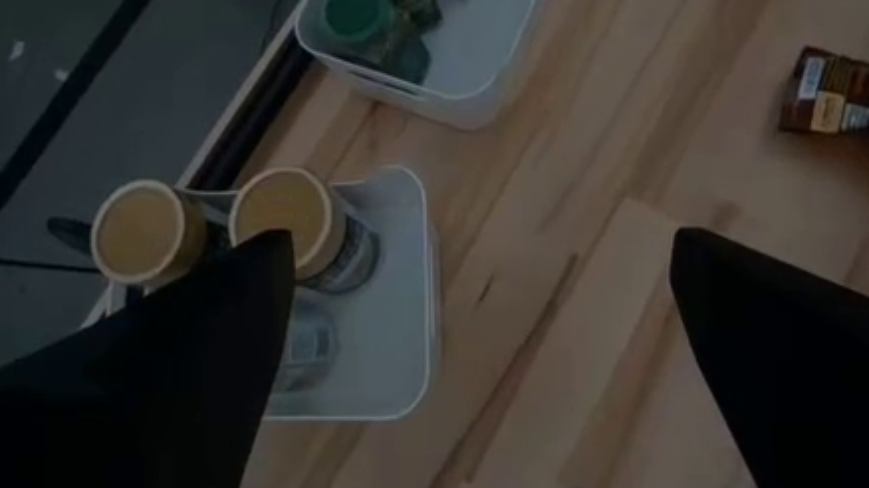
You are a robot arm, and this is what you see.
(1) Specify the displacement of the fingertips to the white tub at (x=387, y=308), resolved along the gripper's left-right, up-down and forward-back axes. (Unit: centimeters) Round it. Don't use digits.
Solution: four centimetres left, eighteen centimetres down, twenty-six centimetres forward
